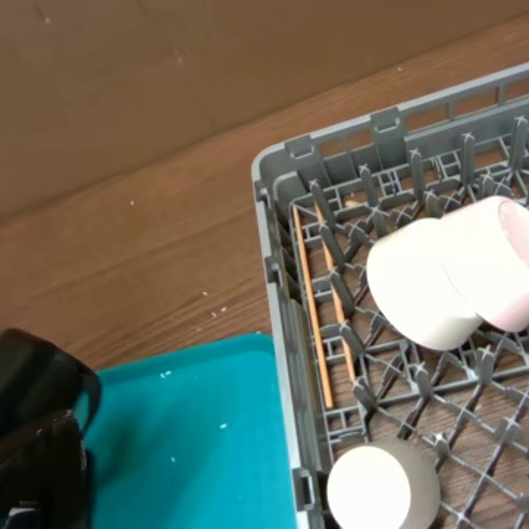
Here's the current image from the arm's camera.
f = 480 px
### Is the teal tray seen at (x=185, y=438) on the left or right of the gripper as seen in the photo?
That's left.

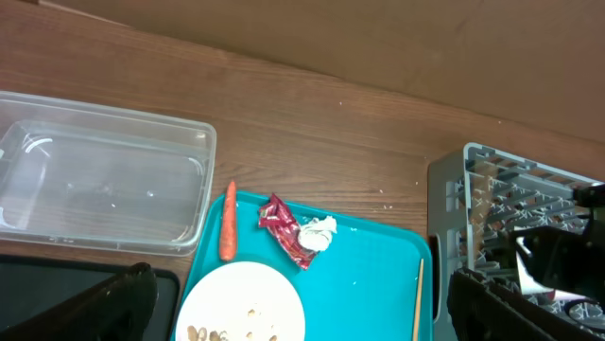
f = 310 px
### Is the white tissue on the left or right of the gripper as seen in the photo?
That's right.

